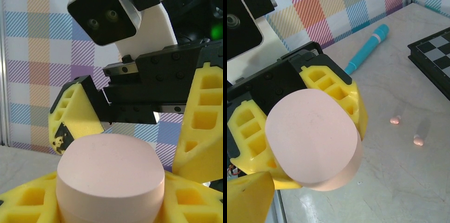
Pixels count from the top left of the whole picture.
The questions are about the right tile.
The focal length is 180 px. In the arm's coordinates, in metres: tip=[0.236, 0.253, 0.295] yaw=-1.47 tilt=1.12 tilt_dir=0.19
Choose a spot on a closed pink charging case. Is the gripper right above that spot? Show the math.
Closed pink charging case: pixel (310, 137)
Spot straight below the gripper: (364, 180)
Gap right in the picture ~ -0.022 m
Gap up in the picture ~ 0.015 m
Picture right, in the arm's axes = (cos(yaw), sin(yaw)) = (cos(-1.47), sin(-1.47)) = (0.101, -0.995)
Picture up, in the arm's axes = (-sin(yaw), cos(yaw)) = (0.995, 0.101)
Move = gap right * picture right + gap up * picture up = -0.022 * (0.101, -0.995) + 0.015 * (0.995, 0.101) = (0.013, 0.023) m
Goal = tip + move = (0.236, 0.253) + (0.013, 0.023) = (0.249, 0.276) m
Distance to move = sqrt(0.013**2 + 0.023**2) = 0.026 m
Lined up (within 0.02 m)? 0.026 >= 0.02, so no
